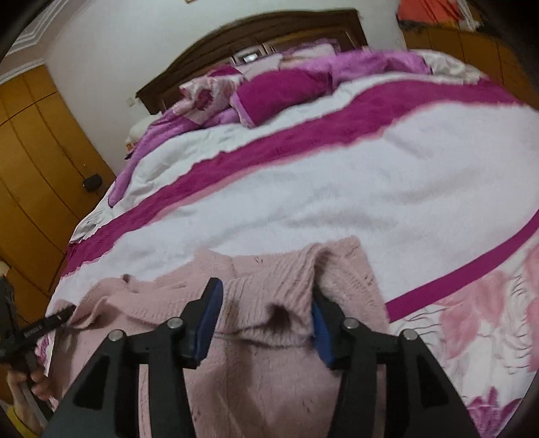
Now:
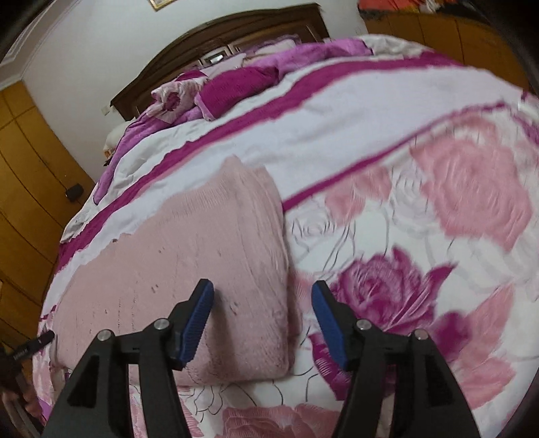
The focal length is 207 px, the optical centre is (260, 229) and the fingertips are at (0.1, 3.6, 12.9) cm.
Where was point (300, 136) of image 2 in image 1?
[400, 189]
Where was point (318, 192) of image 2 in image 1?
[433, 302]
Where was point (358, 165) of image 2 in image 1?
[478, 265]
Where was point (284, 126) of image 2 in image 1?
[365, 162]
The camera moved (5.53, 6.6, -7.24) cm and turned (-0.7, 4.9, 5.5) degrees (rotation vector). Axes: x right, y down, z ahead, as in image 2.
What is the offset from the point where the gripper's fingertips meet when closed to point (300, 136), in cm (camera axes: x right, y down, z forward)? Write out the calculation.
In image 1: (400, 189)
Lens distortion: too large to triangulate
Depth ~ 23.2 cm
Right of the camera ~ 5.0 cm
Down from the camera ~ -11.5 cm
From the fingertips = (right, down, depth) - fingertips = (5.0, -11.5, 23.2) - (0.1, 3.6, 12.9) = (4.9, -15.1, 10.3) cm
Is that point where the fingertips would close? no
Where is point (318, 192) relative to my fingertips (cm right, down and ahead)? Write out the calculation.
In image 1: (433, 302)
Lens distortion: too large to triangulate
Depth ~ 17.3 cm
Right of the camera ~ 5.0 cm
Down from the camera ~ -3.3 cm
From the fingertips = (right, down, depth) - fingertips = (5.0, -3.3, 17.3) - (0.1, 3.6, 12.9) = (4.9, -6.9, 4.4) cm
Is that point where the fingertips would close? no
